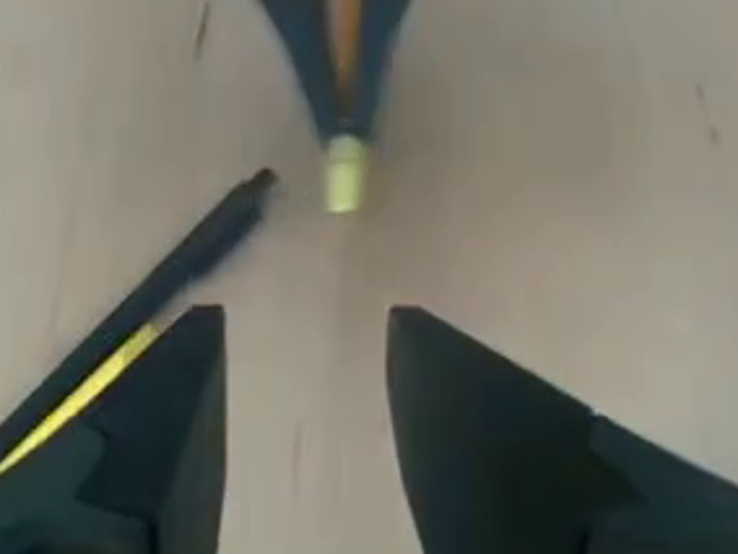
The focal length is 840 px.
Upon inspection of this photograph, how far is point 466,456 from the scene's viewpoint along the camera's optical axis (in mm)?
83

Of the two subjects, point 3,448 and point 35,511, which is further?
point 3,448

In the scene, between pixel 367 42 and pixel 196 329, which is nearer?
pixel 196 329

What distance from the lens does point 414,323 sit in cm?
10.3

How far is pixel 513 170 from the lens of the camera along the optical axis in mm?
268

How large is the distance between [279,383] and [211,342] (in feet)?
0.521

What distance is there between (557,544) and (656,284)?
0.640ft

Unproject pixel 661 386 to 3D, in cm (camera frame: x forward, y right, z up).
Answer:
(23.9, 7.6, -2.8)

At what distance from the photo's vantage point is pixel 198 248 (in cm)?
26.0

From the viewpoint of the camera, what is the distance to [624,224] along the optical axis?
0.258 metres

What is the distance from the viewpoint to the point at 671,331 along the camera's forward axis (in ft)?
0.804

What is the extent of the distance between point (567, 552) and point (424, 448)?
2.9 cm

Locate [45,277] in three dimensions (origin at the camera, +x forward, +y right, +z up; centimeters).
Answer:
(26.8, -10.8, 0.0)

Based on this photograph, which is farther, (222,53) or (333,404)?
(222,53)

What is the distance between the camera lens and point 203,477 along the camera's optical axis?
8.5cm

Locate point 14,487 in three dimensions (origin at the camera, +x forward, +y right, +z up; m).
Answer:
(0.060, -0.026, -0.016)

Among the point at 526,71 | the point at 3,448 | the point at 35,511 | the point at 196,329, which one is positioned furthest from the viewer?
the point at 526,71

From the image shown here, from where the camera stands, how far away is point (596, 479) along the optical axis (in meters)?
0.069

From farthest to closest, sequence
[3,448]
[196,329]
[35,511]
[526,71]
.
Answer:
[526,71]
[3,448]
[196,329]
[35,511]

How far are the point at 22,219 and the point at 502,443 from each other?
0.244 metres

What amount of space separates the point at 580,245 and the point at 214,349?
0.185 meters

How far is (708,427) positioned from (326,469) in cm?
9.9

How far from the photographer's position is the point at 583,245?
0.257 metres
